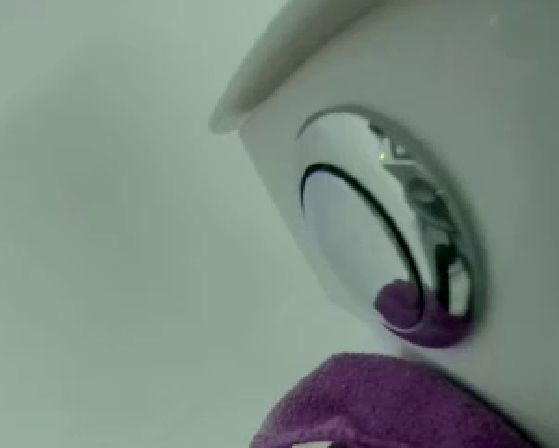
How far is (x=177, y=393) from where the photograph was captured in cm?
33.7

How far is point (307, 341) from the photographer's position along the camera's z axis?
386mm

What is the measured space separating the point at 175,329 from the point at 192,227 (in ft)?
0.404

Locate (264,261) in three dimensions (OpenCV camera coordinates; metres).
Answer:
(-0.020, 0.047, 0.377)

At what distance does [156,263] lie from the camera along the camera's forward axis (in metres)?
0.345

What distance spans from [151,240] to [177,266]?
0.137ft

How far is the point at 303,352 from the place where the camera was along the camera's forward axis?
15.13 inches

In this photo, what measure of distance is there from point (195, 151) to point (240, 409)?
33.8cm

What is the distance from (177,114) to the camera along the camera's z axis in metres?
0.356

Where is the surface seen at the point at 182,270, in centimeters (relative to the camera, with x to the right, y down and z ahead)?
(-11.6, 5.0, 35.2)

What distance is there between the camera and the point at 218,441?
0.343 m

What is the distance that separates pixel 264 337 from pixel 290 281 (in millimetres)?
84

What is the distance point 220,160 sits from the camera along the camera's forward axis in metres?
0.367

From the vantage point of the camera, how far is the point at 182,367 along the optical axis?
1.126 ft

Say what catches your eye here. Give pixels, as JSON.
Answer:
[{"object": "purple cloth", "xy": [415, 435]}, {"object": "round chrome flush button", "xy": [387, 250]}]
